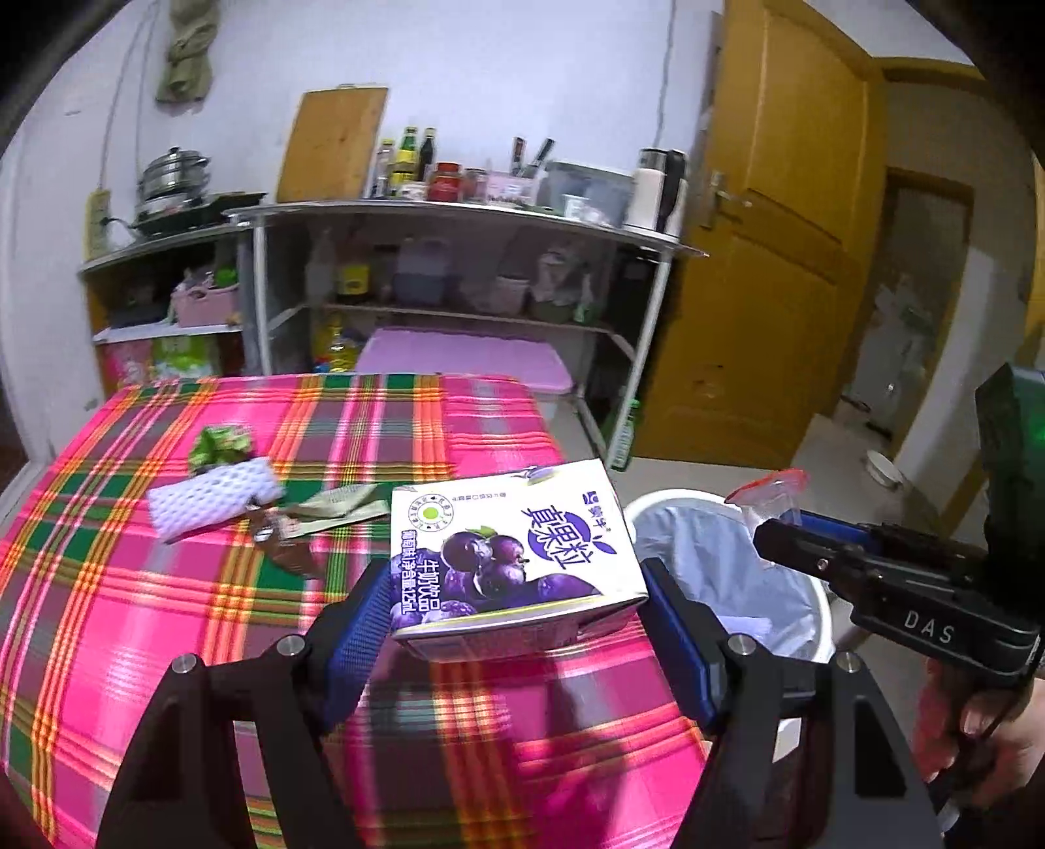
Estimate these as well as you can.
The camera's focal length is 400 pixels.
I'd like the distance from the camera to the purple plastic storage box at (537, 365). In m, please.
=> 1.054 m
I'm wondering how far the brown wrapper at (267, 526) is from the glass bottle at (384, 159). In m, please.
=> 1.240 m
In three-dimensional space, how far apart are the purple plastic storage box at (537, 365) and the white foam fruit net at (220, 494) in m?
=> 0.909 m
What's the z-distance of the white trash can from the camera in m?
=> 0.416 m
